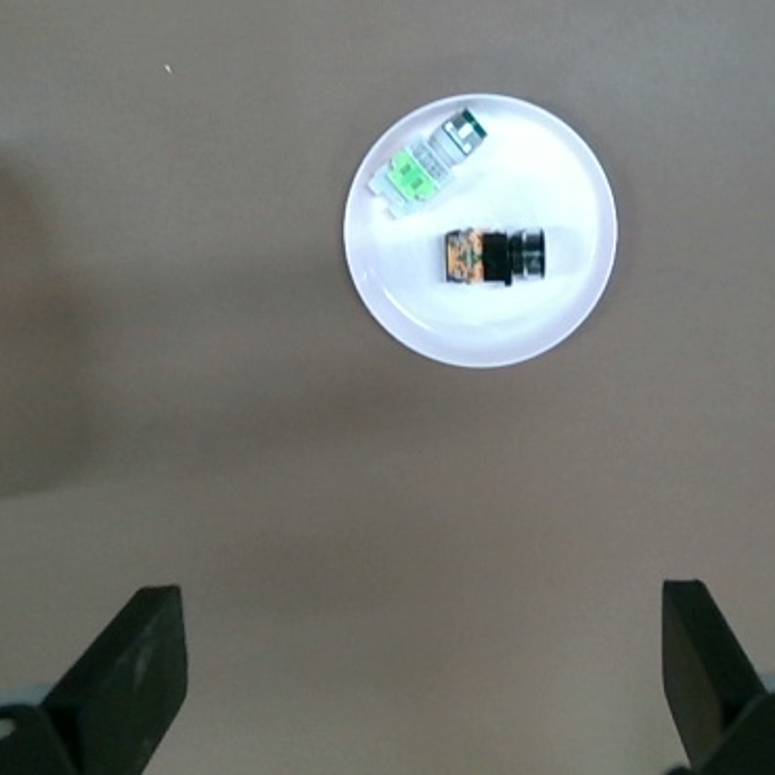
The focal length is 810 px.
How far to the left or right of where the gripper is pointing is the pale pink plate at x=516, y=334 in centimetres? -> Right by 4.3 cm.
remaining end effector advance to the orange switch at x=499, y=252 in centimetres? -> ~37.9 cm.
Distance the end effector must still advance to draw even with the pale pink plate at x=516, y=334 in centimetres? -> ~40.7 cm.
